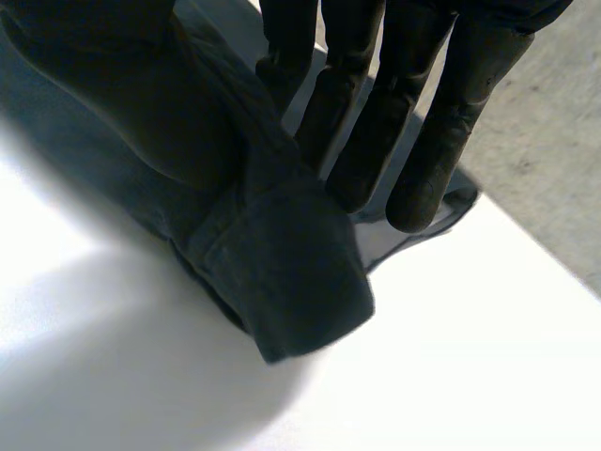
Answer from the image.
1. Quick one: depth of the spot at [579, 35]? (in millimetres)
536 millimetres
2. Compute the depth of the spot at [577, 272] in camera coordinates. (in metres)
0.580 metres
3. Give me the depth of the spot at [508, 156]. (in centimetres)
61.4 centimetres
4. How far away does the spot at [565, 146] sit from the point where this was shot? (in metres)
0.566 metres
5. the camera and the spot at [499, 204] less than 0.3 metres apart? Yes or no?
no
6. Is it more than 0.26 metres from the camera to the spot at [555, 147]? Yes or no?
yes
